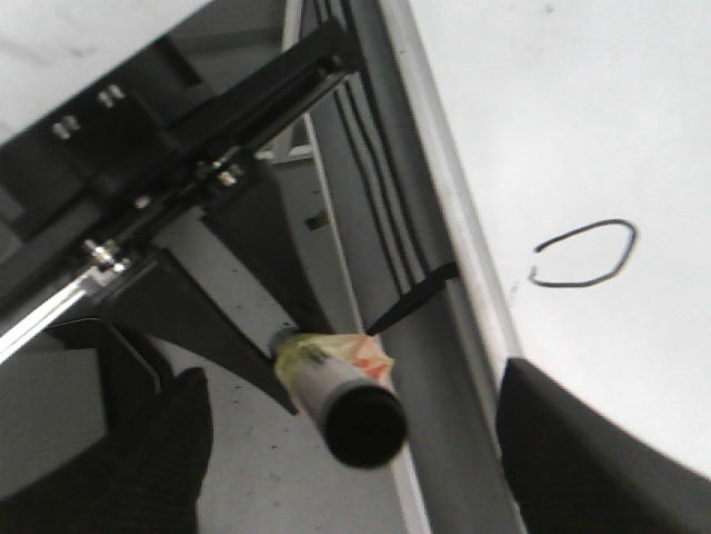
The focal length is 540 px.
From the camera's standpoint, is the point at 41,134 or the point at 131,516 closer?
the point at 131,516

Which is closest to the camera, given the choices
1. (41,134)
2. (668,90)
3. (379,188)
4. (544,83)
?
(41,134)

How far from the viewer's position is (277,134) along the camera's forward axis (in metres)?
0.166

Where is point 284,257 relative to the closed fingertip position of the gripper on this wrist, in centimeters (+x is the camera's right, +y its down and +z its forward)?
(-2.3, -3.1, 4.5)

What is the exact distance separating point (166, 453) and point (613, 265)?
22.8cm

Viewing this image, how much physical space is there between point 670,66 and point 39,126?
0.798 feet

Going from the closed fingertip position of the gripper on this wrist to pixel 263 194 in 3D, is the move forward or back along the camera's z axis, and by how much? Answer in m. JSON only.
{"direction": "forward", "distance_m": 0.038}

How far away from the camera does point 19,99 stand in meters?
0.080

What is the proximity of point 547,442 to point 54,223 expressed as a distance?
0.125 metres

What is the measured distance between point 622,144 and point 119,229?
0.219 m

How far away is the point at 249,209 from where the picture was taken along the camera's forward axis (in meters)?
0.154

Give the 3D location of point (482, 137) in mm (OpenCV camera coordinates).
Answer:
(68, -65, 303)

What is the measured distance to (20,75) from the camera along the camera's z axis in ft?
0.255

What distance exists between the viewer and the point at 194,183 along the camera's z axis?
146 millimetres

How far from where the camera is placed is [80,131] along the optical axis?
0.128 meters

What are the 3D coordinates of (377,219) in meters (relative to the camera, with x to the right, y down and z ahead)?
(0.017, -0.035, 0.540)

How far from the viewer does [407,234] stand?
0.470 metres

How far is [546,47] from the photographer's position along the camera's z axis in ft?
0.909

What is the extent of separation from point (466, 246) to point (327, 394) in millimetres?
218

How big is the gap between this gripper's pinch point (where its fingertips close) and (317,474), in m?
1.036

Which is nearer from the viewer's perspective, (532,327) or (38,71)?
(38,71)

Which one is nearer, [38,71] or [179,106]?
[38,71]

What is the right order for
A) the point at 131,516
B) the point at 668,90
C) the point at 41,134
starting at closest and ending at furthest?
1. the point at 131,516
2. the point at 41,134
3. the point at 668,90

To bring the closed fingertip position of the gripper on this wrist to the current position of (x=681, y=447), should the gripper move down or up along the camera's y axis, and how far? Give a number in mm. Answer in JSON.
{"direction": "down", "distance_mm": 51}

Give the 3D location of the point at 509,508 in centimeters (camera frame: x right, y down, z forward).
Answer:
(11.3, 19.1, 41.4)

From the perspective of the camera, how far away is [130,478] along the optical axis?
7.4cm

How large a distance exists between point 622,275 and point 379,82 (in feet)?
0.946
